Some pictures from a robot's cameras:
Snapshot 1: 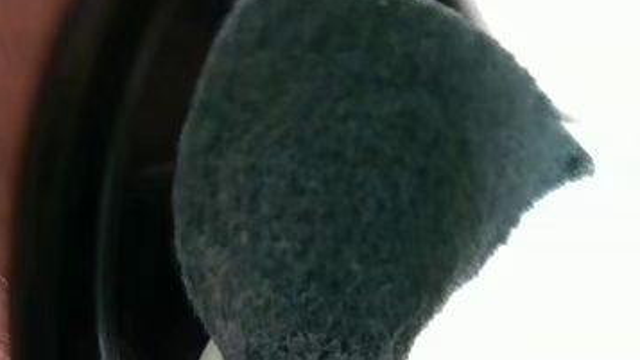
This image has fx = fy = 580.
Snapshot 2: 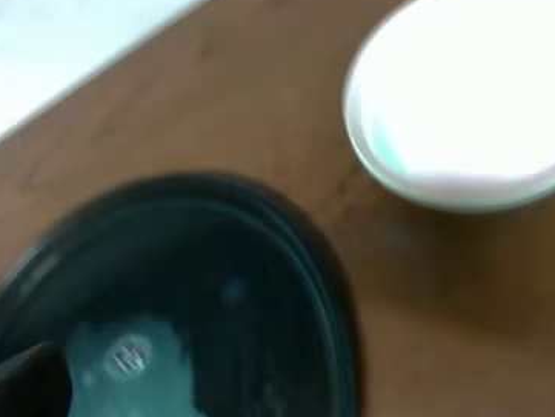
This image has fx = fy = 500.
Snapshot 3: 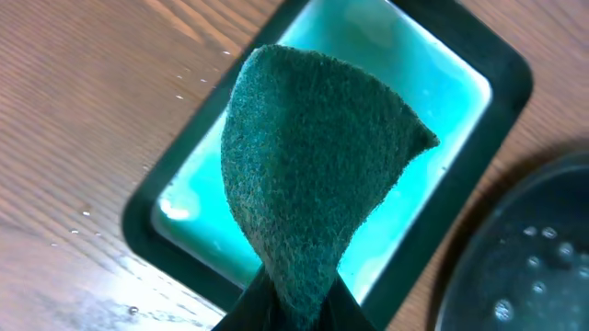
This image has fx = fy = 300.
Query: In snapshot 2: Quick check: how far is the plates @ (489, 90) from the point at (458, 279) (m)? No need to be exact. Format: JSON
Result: {"estimate_m": 0.14}
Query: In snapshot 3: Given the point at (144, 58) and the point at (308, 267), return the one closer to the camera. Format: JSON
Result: {"estimate": "point at (308, 267)"}
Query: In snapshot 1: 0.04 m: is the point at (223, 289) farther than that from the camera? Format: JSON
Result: {"estimate": true}
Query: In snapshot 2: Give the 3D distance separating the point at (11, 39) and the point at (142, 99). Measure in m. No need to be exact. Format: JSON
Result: {"estimate_m": 0.15}
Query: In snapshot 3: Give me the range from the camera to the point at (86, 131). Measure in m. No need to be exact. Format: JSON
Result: {"estimate_m": 0.21}
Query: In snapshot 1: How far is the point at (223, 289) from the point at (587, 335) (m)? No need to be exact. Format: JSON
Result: {"estimate_m": 0.13}
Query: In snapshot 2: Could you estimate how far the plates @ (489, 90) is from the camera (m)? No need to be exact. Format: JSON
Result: {"estimate_m": 0.34}
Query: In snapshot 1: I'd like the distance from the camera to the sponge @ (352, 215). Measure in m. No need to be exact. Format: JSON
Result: {"estimate_m": 0.07}
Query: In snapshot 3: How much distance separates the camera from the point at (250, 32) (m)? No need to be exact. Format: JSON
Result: {"estimate_m": 0.23}
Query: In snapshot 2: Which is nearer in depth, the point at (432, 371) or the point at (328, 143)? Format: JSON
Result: {"estimate": "point at (432, 371)"}
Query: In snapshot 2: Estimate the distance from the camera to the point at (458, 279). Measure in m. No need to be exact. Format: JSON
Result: {"estimate_m": 0.30}
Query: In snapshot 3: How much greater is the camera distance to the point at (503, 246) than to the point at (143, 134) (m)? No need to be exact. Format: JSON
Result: {"estimate_m": 0.04}
